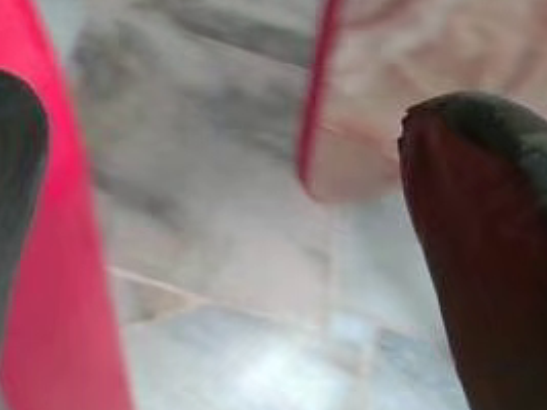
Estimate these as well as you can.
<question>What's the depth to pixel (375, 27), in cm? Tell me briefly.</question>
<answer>The z-distance from the camera to pixel (375, 27) is 45.6 centimeters.</answer>
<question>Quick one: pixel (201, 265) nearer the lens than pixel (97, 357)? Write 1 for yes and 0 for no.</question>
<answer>0</answer>
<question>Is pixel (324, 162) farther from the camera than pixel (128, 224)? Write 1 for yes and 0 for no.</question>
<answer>0</answer>
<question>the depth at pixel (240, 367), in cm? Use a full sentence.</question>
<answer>As far as I can tell, pixel (240, 367) is 75.4 centimeters from the camera.</answer>
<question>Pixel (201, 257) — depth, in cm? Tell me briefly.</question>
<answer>The scene depth at pixel (201, 257) is 82.5 centimeters.</answer>
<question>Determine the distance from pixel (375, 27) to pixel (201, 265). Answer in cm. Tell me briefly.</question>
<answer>The distance of pixel (375, 27) from pixel (201, 265) is about 41.4 centimeters.</answer>
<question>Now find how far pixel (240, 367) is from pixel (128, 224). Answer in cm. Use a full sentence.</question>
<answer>The direct distance between pixel (128, 224) and pixel (240, 367) works out to 19.0 centimeters.</answer>
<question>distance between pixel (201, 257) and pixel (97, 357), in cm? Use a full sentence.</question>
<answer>The actual distance between pixel (201, 257) and pixel (97, 357) is close to 41.3 centimeters.</answer>
